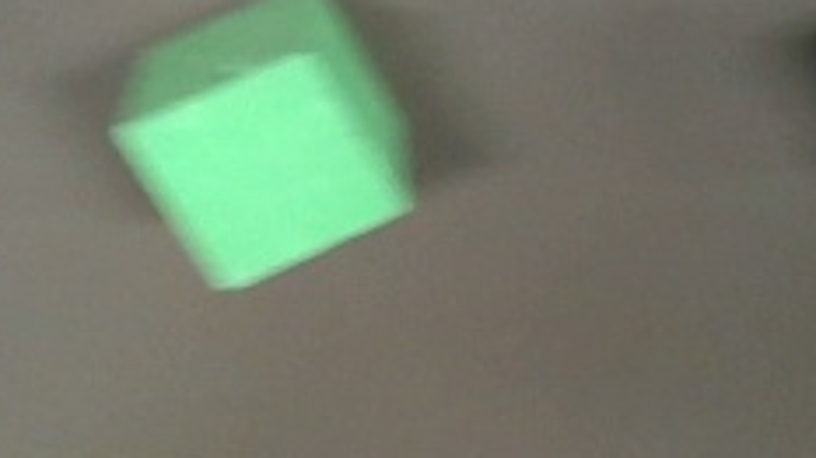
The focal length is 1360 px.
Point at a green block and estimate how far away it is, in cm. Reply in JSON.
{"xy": [267, 131], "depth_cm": 38.4}
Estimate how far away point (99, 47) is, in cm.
43.7
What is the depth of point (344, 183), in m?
0.391
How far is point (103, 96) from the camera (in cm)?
44.3
